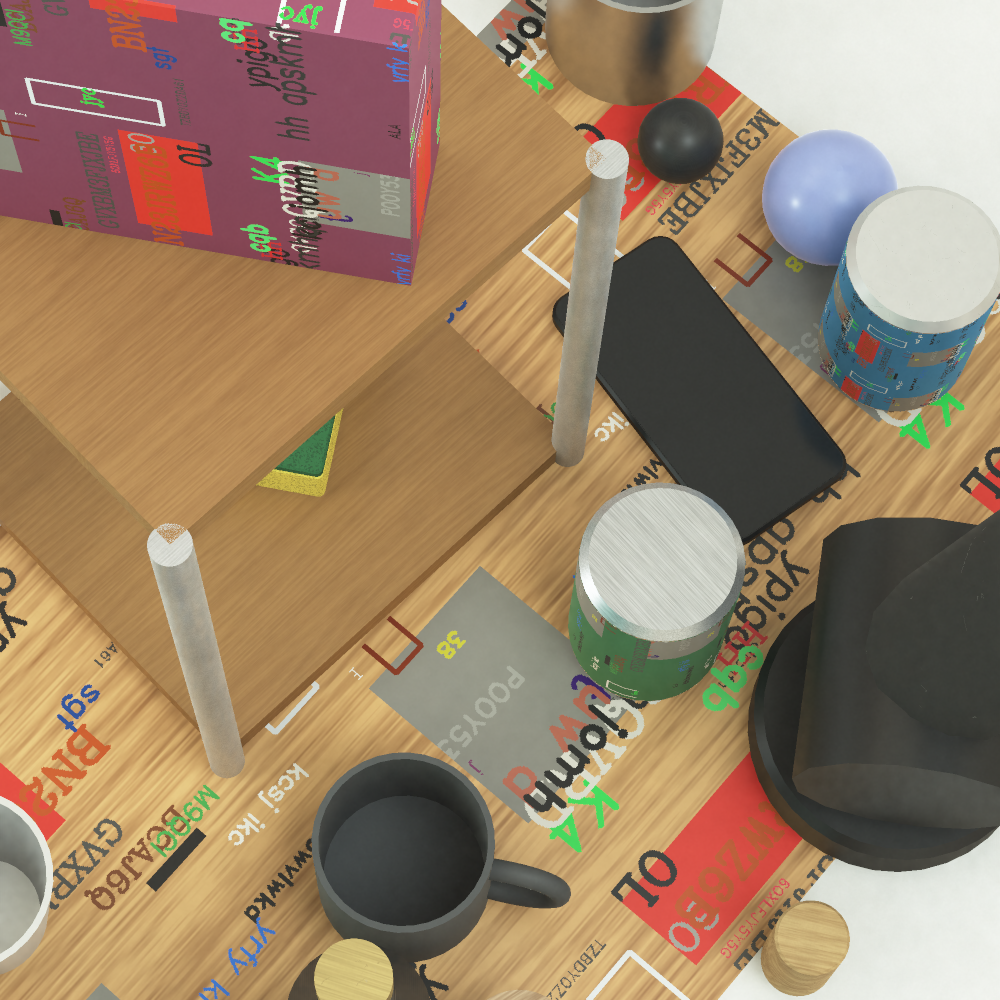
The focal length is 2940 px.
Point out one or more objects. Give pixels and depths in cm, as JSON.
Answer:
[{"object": "phone", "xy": [707, 392], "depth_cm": 143.4}]

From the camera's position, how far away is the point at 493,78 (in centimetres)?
113.0

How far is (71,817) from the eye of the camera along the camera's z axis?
136.6 centimetres

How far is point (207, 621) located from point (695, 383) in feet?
1.22

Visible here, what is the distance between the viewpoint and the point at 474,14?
150.7 cm

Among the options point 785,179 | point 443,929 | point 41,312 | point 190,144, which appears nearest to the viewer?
point 190,144

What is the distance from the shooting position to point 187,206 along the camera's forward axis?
1.07 meters

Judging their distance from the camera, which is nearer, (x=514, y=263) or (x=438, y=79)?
(x=438, y=79)

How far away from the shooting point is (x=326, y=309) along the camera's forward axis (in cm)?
109.7

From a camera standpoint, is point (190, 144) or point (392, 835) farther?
point (392, 835)

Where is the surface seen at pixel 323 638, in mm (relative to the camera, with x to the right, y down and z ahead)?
(-83, 65, 1381)

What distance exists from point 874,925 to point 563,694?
180mm

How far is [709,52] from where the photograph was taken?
148.8cm

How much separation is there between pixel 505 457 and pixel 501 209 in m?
0.31

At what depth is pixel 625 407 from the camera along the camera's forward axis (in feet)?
4.69

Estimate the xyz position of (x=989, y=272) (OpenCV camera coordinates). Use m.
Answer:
(0.224, -0.104, 1.347)

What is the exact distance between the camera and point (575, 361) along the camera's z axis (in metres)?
1.30

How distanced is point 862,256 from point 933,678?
0.24 metres
